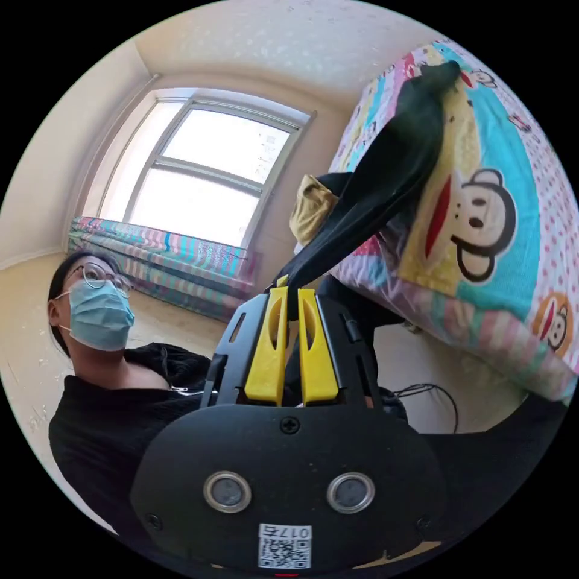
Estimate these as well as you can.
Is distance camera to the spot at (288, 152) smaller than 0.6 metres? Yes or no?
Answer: no
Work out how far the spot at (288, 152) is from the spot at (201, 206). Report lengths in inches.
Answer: roughly 38.1 inches
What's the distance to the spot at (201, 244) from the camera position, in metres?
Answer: roughly 1.322 metres
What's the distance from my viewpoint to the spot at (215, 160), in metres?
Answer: roughly 1.265 metres
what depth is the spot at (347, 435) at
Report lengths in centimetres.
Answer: roughly 4.0 centimetres
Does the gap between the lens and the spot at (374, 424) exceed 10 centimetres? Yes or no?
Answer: no
